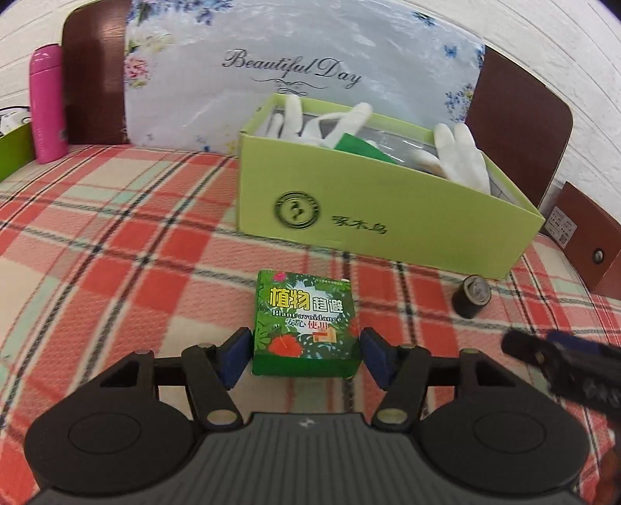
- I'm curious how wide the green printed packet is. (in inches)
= 2.1
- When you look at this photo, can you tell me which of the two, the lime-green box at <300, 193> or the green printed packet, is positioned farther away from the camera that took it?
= lime-green box
